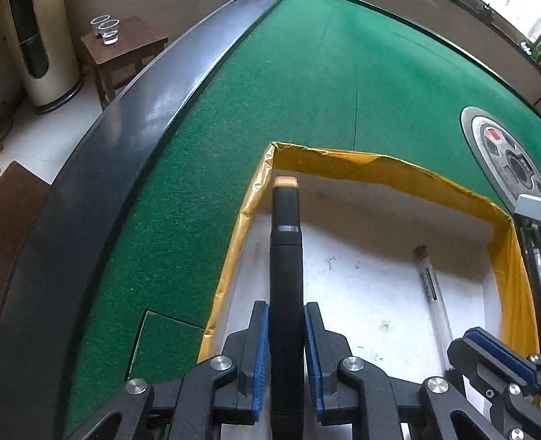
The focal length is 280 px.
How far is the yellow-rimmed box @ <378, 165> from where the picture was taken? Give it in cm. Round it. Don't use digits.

Fifteen centimetres.

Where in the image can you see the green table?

<310, 98>

